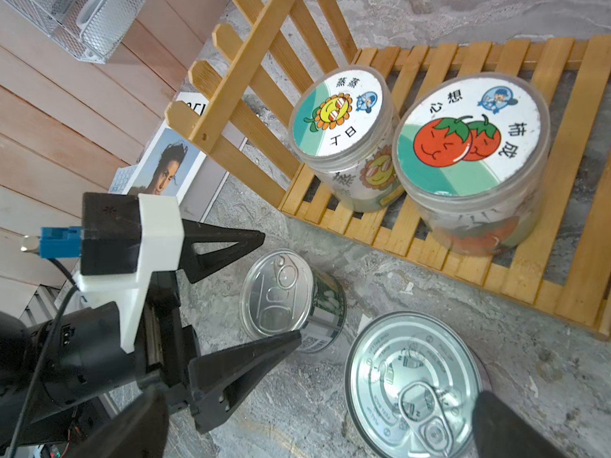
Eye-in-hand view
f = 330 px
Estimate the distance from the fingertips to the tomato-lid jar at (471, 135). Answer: 16 cm
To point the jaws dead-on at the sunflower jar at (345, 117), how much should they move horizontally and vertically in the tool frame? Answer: Right 2 cm, up 4 cm
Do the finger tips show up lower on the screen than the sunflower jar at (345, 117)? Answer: Yes
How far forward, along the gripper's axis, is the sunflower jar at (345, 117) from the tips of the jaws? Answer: 19 cm
